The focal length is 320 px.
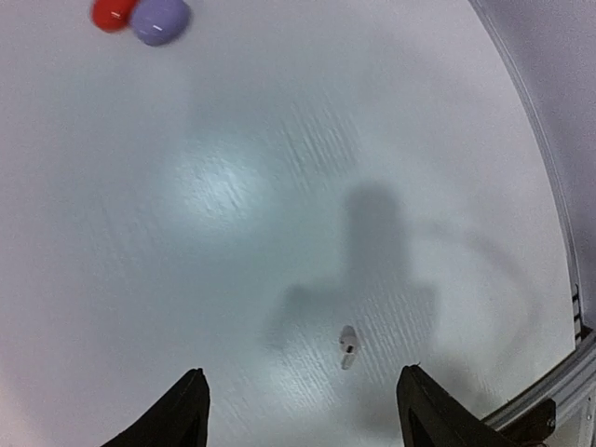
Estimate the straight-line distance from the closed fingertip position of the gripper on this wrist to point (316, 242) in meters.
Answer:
0.149

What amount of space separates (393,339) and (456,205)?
12.3 cm

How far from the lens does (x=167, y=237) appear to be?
9.11 inches

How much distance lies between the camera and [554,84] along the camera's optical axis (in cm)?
22.2

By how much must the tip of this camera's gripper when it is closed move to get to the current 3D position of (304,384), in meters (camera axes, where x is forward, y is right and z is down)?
(0.151, 0.003, 0.083)

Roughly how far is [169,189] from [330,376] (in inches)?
7.85

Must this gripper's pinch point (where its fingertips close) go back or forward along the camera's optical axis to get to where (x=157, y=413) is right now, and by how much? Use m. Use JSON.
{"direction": "back", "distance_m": 0.029}

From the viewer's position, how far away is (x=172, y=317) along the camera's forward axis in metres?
0.235

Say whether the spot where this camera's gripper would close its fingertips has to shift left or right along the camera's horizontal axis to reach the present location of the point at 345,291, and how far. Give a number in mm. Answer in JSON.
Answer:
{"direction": "right", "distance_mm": 34}

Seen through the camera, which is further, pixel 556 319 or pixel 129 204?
pixel 556 319

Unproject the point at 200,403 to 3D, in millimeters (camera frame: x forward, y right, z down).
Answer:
(85, -31, 57)

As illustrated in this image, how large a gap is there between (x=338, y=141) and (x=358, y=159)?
0.020 m

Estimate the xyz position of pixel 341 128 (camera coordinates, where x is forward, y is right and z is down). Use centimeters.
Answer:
(23.3, 3.2, -7.2)

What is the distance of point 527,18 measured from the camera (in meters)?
0.215

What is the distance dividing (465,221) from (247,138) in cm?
18.8

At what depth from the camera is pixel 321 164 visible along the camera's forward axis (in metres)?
0.234

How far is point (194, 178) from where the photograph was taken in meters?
0.230

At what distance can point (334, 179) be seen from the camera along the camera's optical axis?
0.770 feet

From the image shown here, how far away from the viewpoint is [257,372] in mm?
241

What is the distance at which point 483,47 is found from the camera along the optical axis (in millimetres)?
234

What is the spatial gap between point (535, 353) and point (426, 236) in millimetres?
199

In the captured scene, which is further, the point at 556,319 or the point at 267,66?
the point at 556,319

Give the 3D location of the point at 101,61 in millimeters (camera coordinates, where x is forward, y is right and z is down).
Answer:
(219, -176, -142)

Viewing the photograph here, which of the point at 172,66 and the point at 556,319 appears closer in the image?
the point at 172,66

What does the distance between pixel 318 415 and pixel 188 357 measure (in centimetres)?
12.5
